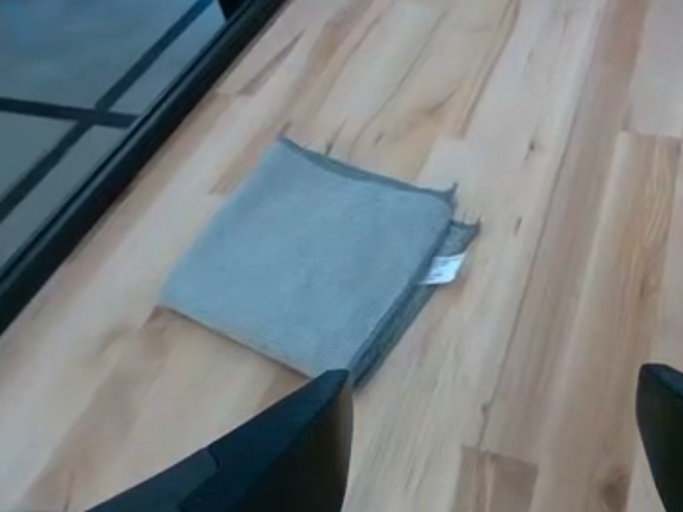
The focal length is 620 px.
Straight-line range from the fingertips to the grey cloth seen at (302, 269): 30.1 cm.
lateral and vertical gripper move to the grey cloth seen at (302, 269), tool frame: 9.4 cm to the left; 6.9 cm down.
